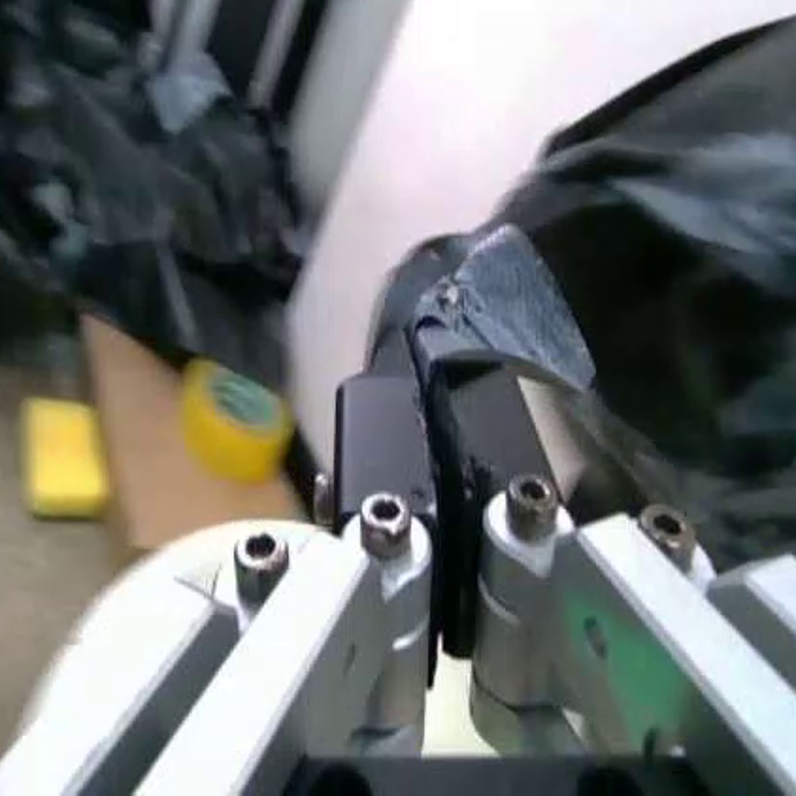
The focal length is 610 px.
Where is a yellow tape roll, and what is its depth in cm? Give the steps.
Location: (234, 423)
Edge pixels: (184, 404), (283, 450)
Size in the image = √((283 - 184)² + (450 - 404)²) = 109 px
Actual size ≈ 12.0 cm
Depth = focal length × actual size / size in the image = 610 × 12.0 / 109 = 67.2 cm
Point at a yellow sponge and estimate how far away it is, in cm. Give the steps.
Location: (66, 474)
Edge pixels: (61, 400), (69, 517)
Size in the image = √((69 - 61)² + (517 - 400)²) = 117 px
Actual size ≈ 11.5 cm
Depth = focal length × actual size / size in the image = 610 × 11.5 / 117 = 60.0 cm
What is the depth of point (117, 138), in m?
0.819
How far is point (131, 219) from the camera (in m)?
0.785
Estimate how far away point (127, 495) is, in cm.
59.7
